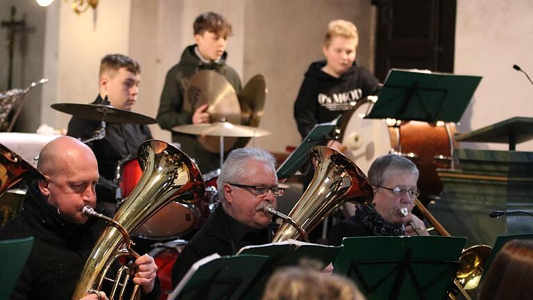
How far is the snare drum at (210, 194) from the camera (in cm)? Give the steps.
Edge pixels: (211, 170), (209, 214)
True span ≈ 27.8 cm
Apparent span = √((211 − 209)² + (214 − 170)²) = 44 px
Focal length ≈ 1780 px
Distance = focal length × true span ÷ apparent span = 1780 × 27.8 ÷ 44 = 1124.6 cm
